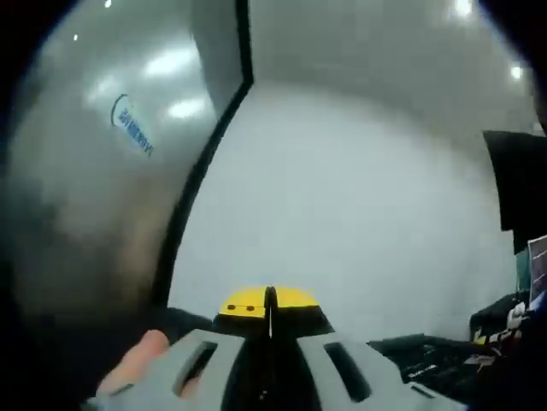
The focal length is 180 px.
Operator: I'd like the distance from the camera to the spot at pixel 202,124.
Robot: 0.717 metres
Operator: At what distance from the camera does the spot at pixel 202,92 appear?
Robot: 0.625 metres
Operator: how far away is the spot at pixel 413,276 from the camera in this shot
Robot: 0.613 metres
Operator: Please tell me the depth of the spot at pixel 423,256 as seen from the camera.
Robot: 0.637 metres
Operator: How far off is the spot at pixel 349,163 from whoever took this picture?
Robot: 0.839 metres
Operator: How far is the spot at pixel 202,92 to the spot at pixel 413,276?
Robot: 1.255 metres
Operator: Range to the spot at pixel 355,312?
Robot: 0.597 metres
Operator: What's the camera's distance to the spot at pixel 209,86?
Robot: 0.664 metres
